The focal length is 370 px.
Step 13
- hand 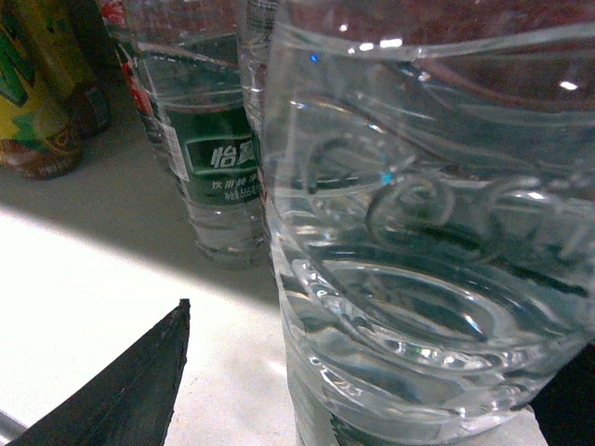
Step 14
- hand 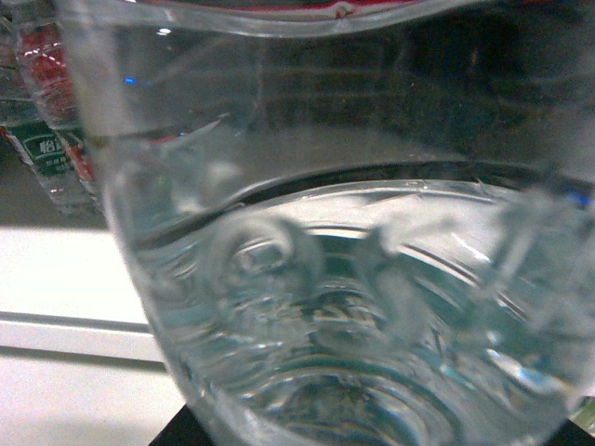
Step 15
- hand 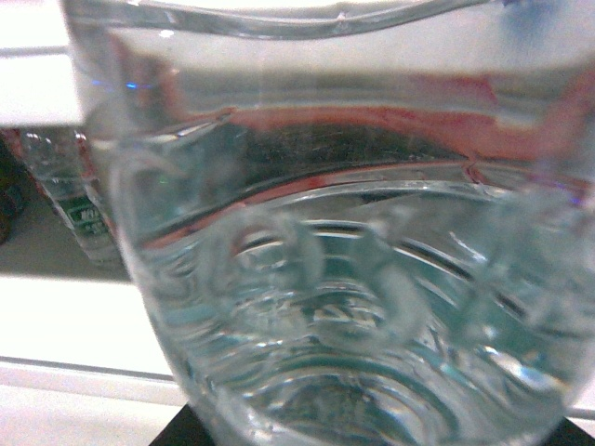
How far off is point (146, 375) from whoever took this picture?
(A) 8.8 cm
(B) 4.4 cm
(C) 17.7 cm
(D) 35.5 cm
D

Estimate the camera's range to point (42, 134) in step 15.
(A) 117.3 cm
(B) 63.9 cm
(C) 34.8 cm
C

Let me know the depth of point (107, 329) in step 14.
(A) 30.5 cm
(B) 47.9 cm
A

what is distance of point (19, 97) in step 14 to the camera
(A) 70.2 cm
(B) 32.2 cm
B

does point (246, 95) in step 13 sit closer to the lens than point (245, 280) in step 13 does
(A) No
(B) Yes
B

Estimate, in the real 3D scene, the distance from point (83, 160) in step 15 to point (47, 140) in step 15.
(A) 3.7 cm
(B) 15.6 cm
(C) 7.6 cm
A

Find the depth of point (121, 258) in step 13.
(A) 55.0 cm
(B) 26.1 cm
B

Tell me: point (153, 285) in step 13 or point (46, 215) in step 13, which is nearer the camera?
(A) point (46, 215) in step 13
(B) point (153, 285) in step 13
B

